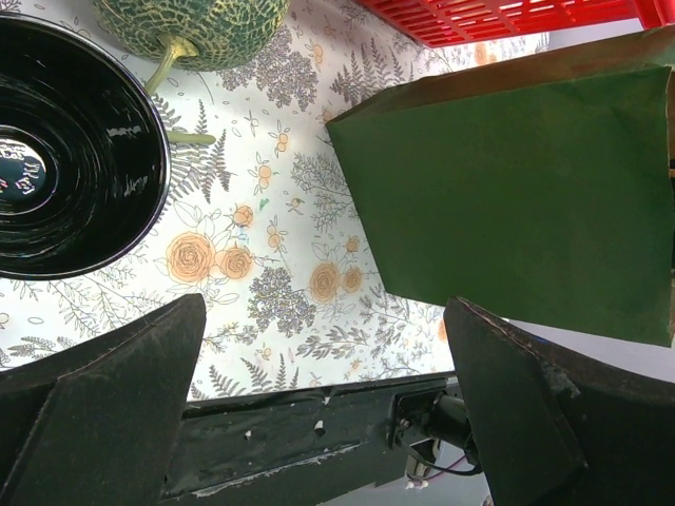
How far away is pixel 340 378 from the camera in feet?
1.477

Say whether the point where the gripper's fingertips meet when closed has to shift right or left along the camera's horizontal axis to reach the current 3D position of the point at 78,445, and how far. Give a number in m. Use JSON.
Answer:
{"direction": "left", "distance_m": 0.045}

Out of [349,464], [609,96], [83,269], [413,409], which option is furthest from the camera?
[413,409]

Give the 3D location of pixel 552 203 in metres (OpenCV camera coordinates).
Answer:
(0.156, -0.037, 0.288)

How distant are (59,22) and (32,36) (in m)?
0.137

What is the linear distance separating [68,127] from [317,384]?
0.320 metres

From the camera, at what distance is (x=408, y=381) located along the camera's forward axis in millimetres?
546

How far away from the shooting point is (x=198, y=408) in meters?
0.339

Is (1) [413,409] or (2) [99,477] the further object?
(1) [413,409]

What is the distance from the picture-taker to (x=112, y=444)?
0.087 m

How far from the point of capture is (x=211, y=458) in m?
0.351

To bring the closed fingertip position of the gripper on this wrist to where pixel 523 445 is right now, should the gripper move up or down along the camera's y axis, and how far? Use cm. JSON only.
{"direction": "down", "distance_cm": 2.4}

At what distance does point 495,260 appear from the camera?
0.354 meters

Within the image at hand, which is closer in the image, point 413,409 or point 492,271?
point 492,271

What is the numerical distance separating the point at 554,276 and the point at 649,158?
0.374 ft

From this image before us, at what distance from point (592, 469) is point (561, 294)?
0.964ft

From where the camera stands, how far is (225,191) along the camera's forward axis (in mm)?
334

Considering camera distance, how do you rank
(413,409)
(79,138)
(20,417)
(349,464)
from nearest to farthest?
1. (20,417)
2. (79,138)
3. (349,464)
4. (413,409)

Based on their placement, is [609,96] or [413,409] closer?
[609,96]

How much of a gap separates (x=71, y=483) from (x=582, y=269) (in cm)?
32.8

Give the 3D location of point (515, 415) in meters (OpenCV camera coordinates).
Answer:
(0.043, 0.037, 0.095)

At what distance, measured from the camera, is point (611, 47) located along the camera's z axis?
253 millimetres

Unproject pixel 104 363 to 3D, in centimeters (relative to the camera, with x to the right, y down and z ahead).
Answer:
(-4.6, 2.2, 8.4)

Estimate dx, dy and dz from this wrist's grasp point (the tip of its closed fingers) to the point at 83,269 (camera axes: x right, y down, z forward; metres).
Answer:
(-0.089, -0.013, 0.002)

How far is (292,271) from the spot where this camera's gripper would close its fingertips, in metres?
0.243

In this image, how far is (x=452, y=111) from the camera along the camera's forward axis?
0.301 metres

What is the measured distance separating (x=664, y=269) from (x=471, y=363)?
22.2 cm
